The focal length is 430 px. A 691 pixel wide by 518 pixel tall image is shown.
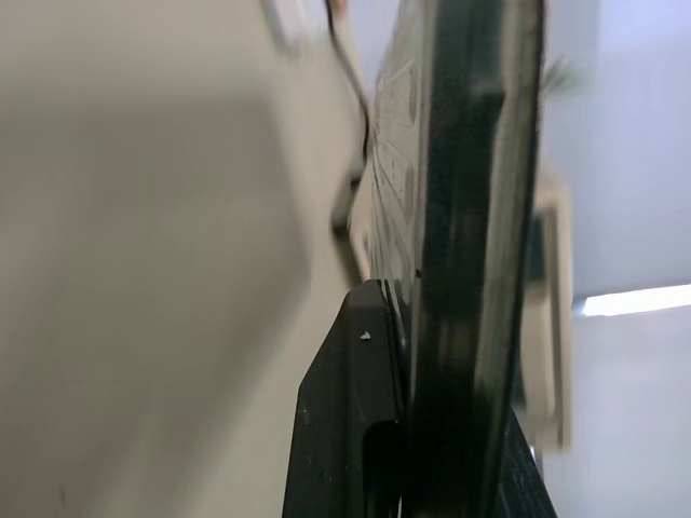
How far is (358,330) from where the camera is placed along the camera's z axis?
0.233ft

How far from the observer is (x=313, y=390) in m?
0.064

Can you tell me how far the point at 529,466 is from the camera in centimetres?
6.1

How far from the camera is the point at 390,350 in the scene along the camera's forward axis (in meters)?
0.067

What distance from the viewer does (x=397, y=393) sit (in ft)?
0.200

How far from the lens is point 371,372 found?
63mm

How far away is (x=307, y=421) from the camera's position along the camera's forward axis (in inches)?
2.38

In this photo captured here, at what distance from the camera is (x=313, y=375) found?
0.065m
